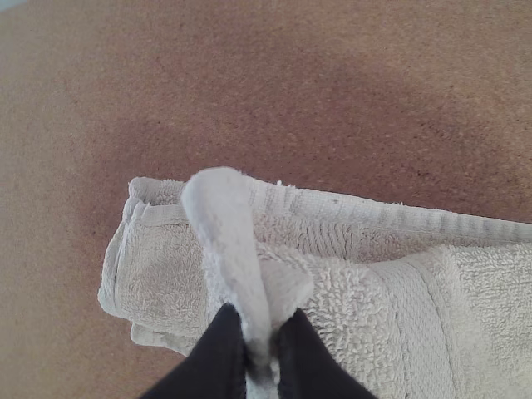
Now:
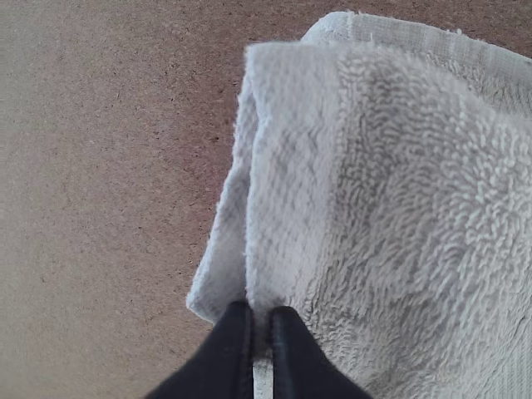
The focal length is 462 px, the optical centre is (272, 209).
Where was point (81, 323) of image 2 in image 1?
[39, 347]
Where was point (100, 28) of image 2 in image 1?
[35, 169]
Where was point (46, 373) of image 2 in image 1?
[22, 387]
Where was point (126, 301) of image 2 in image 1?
[61, 328]
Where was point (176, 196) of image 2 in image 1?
[79, 265]
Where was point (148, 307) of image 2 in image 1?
[72, 330]
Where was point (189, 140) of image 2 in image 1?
[82, 234]
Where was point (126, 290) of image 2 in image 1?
[61, 322]
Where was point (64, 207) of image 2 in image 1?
[25, 276]
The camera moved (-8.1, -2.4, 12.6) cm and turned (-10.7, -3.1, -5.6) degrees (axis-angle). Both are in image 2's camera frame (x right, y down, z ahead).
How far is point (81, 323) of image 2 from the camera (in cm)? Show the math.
Match in image 1: (39, 347)
Lens distortion: too large to triangulate
Estimated depth ≈ 20.2 cm
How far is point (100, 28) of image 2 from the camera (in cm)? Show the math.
Match in image 1: (35, 169)
Lens distortion: too large to triangulate
Estimated depth ≈ 17.7 cm
